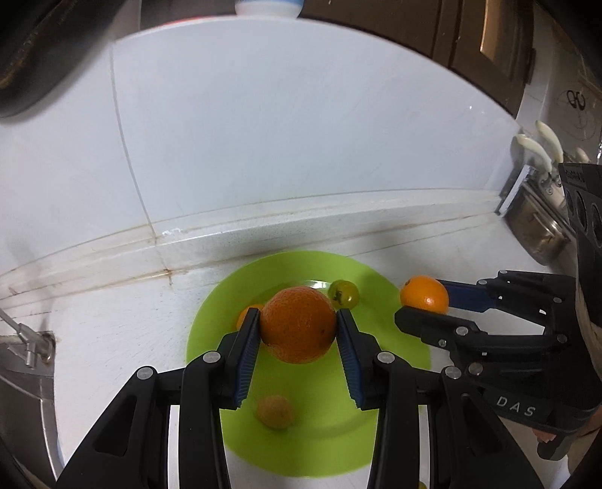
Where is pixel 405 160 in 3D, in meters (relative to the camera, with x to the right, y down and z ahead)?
(0.134, -0.119, 0.250)

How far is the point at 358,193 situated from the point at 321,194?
0.168 ft

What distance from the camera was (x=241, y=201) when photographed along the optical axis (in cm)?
22.4

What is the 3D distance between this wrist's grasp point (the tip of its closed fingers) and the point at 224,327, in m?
0.092

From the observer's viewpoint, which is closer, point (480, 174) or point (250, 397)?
point (250, 397)

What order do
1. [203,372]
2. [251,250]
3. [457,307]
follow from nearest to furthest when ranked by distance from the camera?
[203,372] → [457,307] → [251,250]

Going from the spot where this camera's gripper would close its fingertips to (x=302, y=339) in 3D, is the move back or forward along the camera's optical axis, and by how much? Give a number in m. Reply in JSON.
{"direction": "back", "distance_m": 0.038}

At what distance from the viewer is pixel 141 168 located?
0.156 meters

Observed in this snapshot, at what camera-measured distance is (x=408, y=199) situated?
300 millimetres

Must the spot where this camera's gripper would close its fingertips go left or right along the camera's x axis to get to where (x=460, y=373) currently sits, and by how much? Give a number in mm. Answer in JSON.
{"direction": "right", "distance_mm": 58}

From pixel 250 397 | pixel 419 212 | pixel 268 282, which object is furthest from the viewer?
pixel 419 212

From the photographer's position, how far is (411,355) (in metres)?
0.183

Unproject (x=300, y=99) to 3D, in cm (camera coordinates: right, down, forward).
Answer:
(0.1, -13.1, 16.3)

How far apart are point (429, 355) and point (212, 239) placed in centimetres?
24.7

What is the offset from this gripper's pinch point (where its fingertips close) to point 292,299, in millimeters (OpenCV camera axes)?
(-2, -15, -30)

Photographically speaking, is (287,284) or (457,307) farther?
(287,284)

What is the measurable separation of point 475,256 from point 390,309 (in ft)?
0.776

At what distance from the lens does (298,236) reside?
0.269 metres

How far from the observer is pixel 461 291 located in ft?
0.405

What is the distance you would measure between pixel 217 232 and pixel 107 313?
0.164m

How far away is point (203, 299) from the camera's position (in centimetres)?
22.2

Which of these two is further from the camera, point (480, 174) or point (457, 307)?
point (480, 174)

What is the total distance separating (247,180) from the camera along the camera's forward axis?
0.209m

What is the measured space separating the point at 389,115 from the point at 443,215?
23.3 centimetres

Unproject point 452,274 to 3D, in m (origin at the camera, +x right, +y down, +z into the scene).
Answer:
(0.222, 0.027, 0.278)

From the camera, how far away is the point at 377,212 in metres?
0.286

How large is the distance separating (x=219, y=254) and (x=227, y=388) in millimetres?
197
